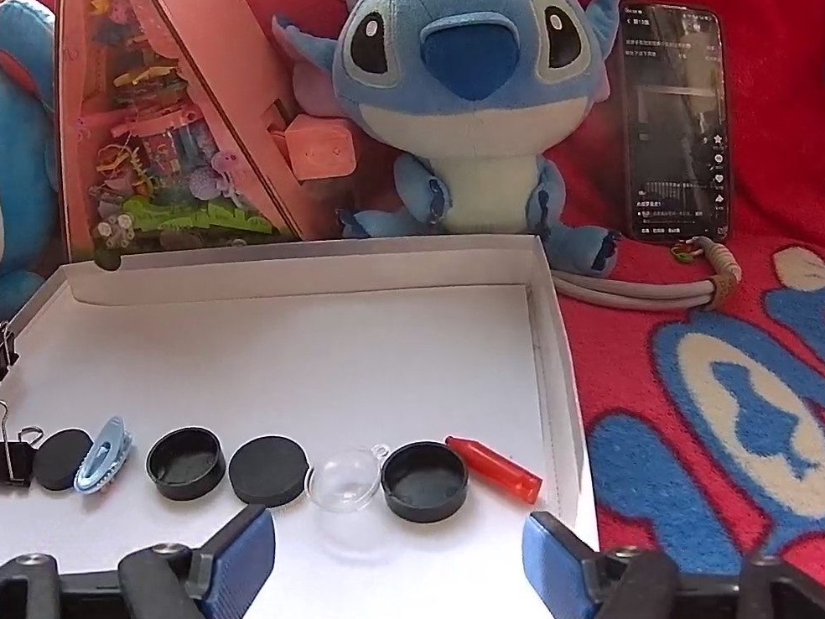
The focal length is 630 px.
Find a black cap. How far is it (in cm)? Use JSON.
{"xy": [425, 481], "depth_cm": 24.1}
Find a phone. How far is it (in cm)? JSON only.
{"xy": [677, 118], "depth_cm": 35.9}
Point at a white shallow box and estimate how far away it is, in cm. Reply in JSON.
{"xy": [329, 353], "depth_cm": 31.5}
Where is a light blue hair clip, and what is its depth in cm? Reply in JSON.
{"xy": [102, 458], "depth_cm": 25.6}
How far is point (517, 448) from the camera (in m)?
0.258
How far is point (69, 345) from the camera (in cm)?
34.0
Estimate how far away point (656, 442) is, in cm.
25.2
